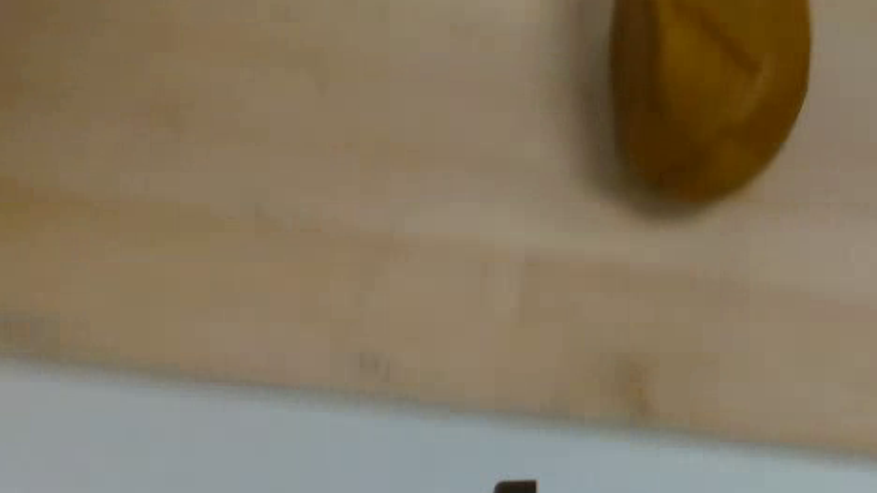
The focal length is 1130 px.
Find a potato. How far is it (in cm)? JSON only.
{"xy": [711, 62], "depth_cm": 29.5}
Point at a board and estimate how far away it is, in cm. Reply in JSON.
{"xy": [375, 216], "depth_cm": 32.3}
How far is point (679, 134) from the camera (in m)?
0.300
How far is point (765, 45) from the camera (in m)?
0.298
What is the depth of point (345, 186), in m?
0.324
